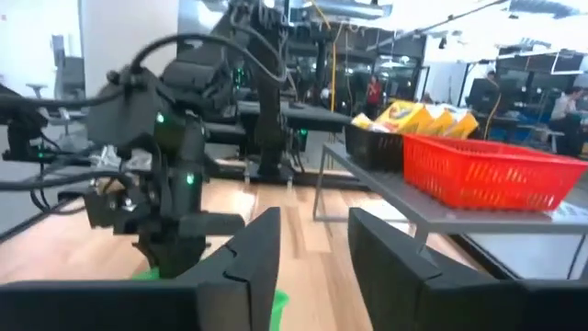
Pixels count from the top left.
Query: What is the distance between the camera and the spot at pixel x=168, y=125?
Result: Estimated at 11.5in.
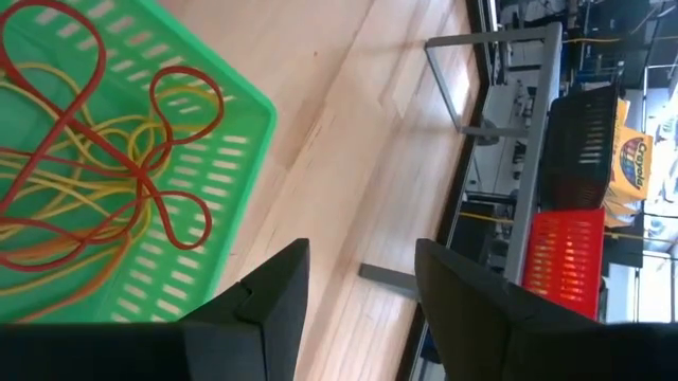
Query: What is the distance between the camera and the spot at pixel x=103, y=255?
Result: Estimated at 6.3in.
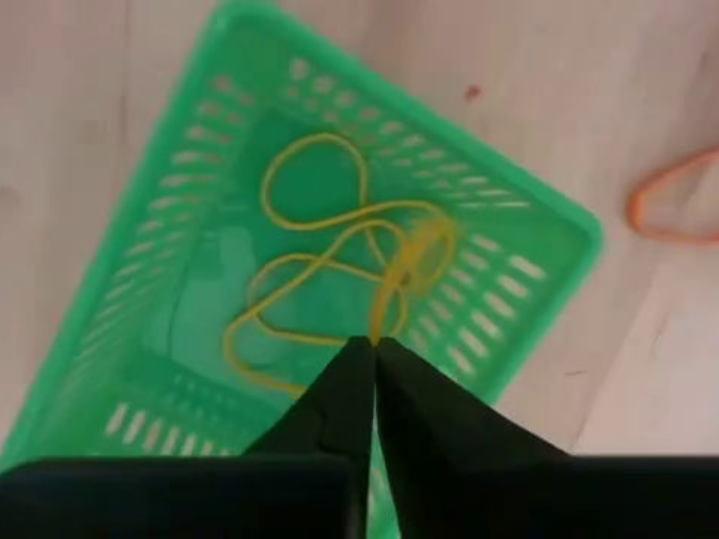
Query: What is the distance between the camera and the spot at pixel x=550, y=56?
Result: Estimated at 6.9in.
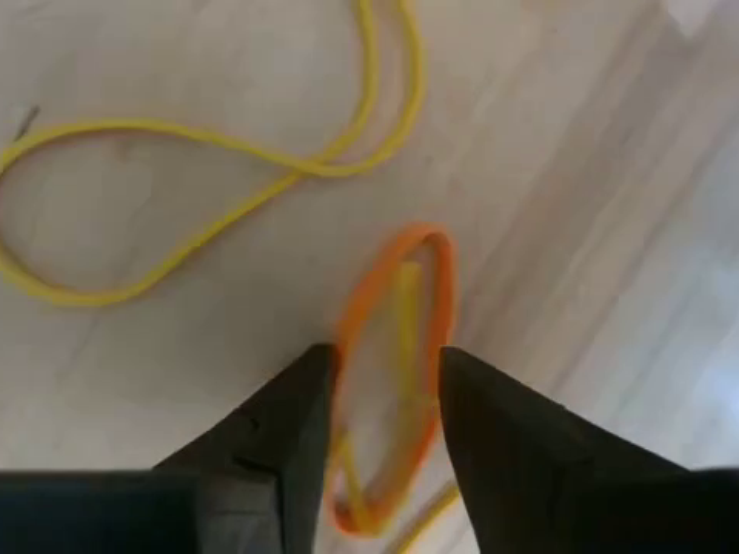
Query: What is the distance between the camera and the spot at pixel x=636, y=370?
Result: Estimated at 6.3in.
